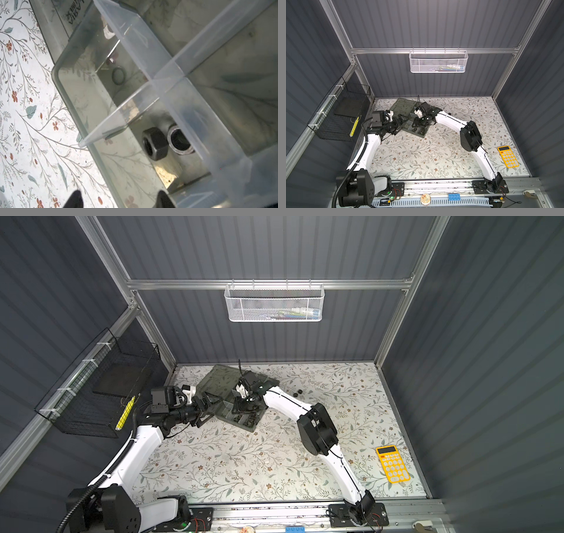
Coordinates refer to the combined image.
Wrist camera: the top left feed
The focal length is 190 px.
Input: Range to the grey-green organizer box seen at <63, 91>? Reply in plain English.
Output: About 150 millimetres.
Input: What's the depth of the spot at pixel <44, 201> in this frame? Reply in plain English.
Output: It's about 275 millimetres away.
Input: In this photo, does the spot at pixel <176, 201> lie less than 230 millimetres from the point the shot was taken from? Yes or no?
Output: Yes
